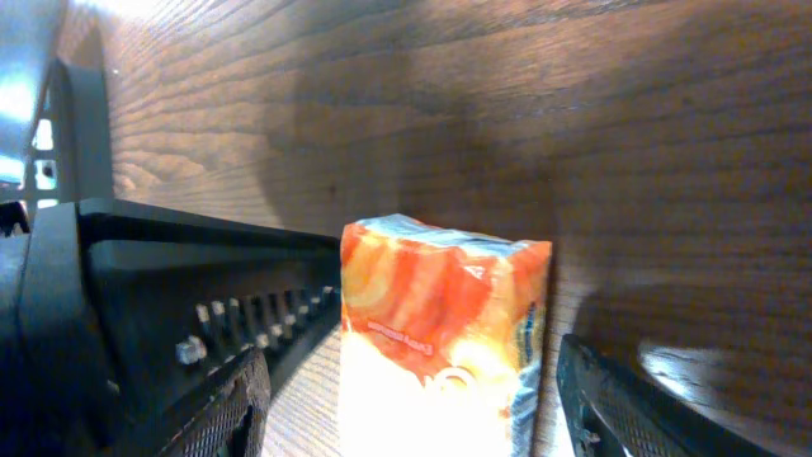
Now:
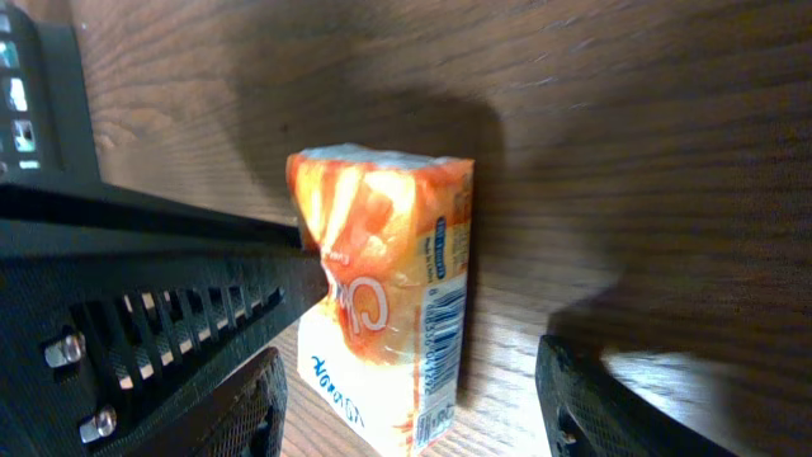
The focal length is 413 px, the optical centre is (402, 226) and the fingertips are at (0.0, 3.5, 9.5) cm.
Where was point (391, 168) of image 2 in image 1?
[484, 256]
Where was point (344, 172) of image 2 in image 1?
[425, 255]
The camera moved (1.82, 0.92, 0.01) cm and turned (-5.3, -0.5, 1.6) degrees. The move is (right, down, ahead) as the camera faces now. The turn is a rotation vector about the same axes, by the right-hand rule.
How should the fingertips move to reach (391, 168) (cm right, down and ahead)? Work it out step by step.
In image 1: (484, 256)
Lens distortion: small
Without the rotation = (484, 256) rotated by (5.3, 0.5, -1.6) degrees = (488, 215)
Parallax in x = 488 - 391 = 97 px
Pixels from centre = 488 - 402 = 86 px
Depth = (focal length * move right - pixels from centre * move ahead) / parallax = (413 * 1.82 - 86 * 0.01) / 97 = (751.66 - 0.86) / 97 = 750.8 / 97 = 7.7 cm
Right of the camera = (x - centre x) * depth / focal length = (391 - 402) * 7.7 / 413 = -0.2 cm
Down from the camera = (y - centre y) * depth / focal length = (168 - 226) * 7.7 / 413 = -1.1 cm
Offset = (right, down, depth) - fingertips = (-0.2, -1.1, 7.7) - (0.0, 3.5, 9.5) = (-0.2, -4.6, -1.8) cm
Is that point where the fingertips would close? no
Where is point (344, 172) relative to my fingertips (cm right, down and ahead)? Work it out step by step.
In image 1: (425, 255)
Lens distortion: small
Without the rotation = (425, 255) rotated by (5.3, 0.5, -1.6) degrees = (429, 216)
Parallax in x = 429 - 344 = 85 px
Pixels from centre = 429 - 402 = 27 px
Depth = (focal length * move right - pixels from centre * move ahead) / parallax = (413 * 1.82 - 27 * 0.01) / 85 = (751.66 - 0.27) / 85 = 751.39 / 85 = 8.8 cm
Right of the camera = (x - centre x) * depth / focal length = (344 - 402) * 8.8 / 413 = -1.2 cm
Down from the camera = (y - centre y) * depth / focal length = (172 - 226) * 8.8 / 413 = -1.2 cm
Offset = (right, down, depth) - fingertips = (-1.2, -1.2, 8.8) - (0.0, 3.5, 9.5) = (-1.2, -4.7, -0.7) cm
Is that point where the fingertips would close? no
